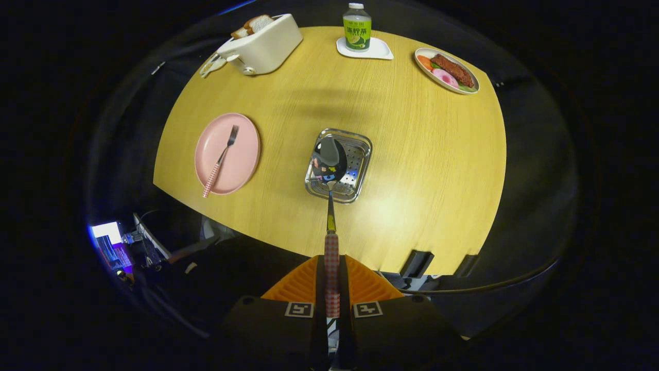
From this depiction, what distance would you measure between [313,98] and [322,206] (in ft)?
0.851

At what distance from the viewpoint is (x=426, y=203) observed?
0.293 metres

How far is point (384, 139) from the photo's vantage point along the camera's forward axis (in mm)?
293

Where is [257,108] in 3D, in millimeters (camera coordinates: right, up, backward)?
(-180, 227, -322)

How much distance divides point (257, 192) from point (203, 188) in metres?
0.189

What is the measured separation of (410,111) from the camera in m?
0.280

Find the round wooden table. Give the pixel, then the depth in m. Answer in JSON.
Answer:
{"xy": [422, 170], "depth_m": 0.289}

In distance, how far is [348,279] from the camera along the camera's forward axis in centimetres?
9.9

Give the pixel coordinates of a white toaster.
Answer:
[262,46]

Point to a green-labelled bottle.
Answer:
[356, 28]

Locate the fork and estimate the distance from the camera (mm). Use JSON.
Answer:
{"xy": [221, 157], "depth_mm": 327}

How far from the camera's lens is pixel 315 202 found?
32.0 centimetres

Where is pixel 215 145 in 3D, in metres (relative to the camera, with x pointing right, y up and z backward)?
(-0.297, 0.136, -0.332)

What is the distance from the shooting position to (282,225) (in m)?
0.334

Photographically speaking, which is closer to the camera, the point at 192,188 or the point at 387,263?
the point at 387,263

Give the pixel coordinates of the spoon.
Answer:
(331, 159)

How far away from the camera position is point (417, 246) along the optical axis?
0.301 metres

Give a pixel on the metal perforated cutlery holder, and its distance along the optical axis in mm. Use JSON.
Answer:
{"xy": [355, 172], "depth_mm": 294}

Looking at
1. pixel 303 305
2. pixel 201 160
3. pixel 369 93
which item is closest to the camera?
pixel 303 305

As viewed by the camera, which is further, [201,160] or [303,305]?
[201,160]

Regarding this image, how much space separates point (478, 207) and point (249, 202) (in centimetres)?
52.0

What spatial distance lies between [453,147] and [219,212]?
56.8cm

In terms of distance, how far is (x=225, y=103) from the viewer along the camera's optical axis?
0.333 metres
